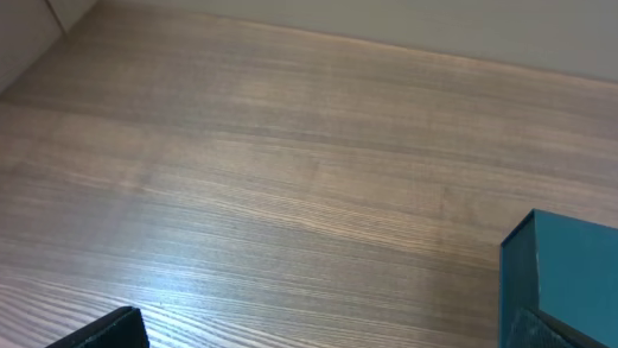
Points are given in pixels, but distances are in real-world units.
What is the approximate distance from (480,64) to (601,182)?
26.0 centimetres

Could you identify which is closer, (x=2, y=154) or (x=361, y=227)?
(x=361, y=227)

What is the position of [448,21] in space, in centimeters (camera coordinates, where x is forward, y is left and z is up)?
(60.6, -22.3, 24.1)

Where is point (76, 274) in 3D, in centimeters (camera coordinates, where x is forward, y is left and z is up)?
(41.0, 24.2, -10.6)

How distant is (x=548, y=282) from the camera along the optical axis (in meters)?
0.320

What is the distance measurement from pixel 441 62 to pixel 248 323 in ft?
1.641

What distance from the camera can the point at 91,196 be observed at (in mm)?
468

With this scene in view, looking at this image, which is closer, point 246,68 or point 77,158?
point 77,158

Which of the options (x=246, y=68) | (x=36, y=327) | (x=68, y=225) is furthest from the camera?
(x=246, y=68)

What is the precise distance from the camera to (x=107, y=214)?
0.453 metres

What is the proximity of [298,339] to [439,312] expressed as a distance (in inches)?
5.78

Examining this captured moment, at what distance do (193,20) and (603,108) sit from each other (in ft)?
2.244

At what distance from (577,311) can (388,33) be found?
1.637 ft

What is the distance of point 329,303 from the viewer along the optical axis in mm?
391

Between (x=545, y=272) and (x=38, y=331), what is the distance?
476 millimetres

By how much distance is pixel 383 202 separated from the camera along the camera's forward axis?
1.525 ft

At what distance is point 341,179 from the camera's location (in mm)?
484

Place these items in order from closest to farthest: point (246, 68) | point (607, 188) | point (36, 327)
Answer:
point (36, 327), point (607, 188), point (246, 68)

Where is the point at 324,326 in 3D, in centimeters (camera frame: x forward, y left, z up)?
(37.8, -1.6, -15.2)

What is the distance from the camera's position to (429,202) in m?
0.465

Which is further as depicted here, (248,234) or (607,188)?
(607,188)

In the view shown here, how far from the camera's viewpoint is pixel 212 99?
1.866ft

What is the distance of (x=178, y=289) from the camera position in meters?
0.400
